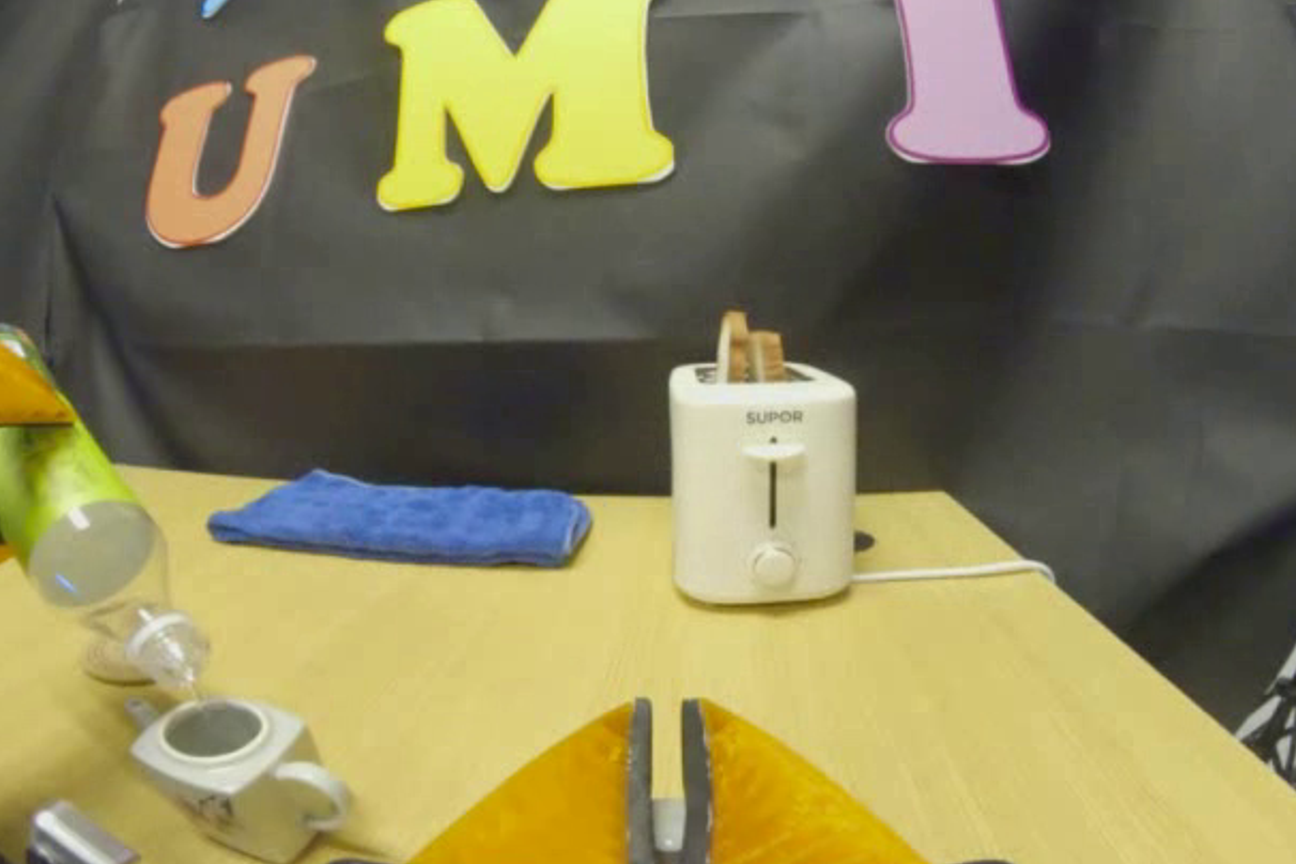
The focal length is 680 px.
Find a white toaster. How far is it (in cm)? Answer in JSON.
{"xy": [762, 433], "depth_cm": 42.0}
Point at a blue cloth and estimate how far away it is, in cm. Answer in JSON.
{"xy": [353, 518], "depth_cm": 55.5}
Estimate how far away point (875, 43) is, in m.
0.545
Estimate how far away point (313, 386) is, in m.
0.726
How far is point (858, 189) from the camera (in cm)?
58.5
